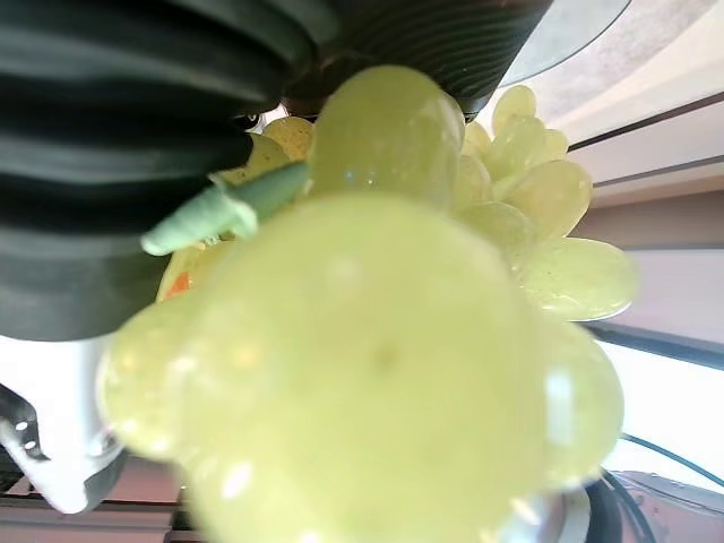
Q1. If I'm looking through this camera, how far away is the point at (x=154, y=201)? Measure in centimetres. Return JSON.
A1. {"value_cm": 4.6}

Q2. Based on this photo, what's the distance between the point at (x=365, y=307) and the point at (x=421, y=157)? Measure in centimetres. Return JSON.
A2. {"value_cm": 3.4}

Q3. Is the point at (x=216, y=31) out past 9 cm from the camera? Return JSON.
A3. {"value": false}

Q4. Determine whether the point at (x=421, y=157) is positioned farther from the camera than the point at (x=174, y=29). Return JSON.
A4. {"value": true}

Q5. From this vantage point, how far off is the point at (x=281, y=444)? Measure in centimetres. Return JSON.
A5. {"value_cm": 5.2}

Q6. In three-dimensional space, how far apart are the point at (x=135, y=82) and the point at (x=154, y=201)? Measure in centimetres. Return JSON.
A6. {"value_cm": 1.4}

